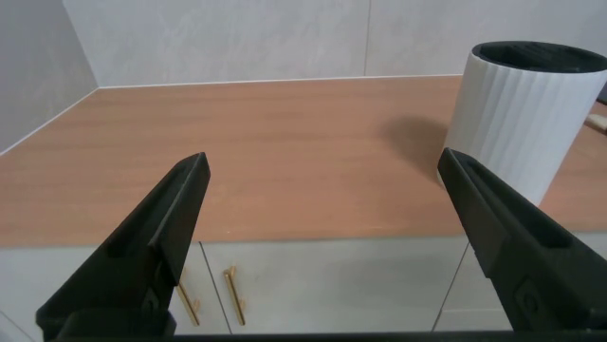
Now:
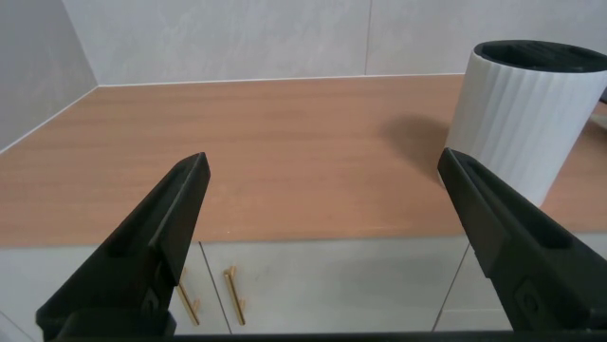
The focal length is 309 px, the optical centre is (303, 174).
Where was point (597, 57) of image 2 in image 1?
[594, 57]
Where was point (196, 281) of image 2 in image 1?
[196, 281]
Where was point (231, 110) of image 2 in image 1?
[231, 111]
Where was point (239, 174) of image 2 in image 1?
[239, 174]
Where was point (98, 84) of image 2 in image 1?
[98, 85]
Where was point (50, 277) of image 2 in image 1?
[51, 278]
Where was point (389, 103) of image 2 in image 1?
[388, 103]
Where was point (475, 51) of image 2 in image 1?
[473, 52]
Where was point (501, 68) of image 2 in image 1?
[498, 69]
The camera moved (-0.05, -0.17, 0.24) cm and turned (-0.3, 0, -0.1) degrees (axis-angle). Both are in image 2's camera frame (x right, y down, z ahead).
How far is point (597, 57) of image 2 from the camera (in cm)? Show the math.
In image 1: (594, 57)
Lens distortion: too large to triangulate
Estimated depth: about 36.8 cm
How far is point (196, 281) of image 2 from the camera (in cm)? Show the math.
In image 1: (196, 281)
Lens distortion: small
Without the rotation = (196, 281) rotated by (0.3, 0, 0.1) degrees = (196, 279)
Disparity in y = 279 - 281 = -2 px, too small to triangulate
Estimated depth: about 49.1 cm
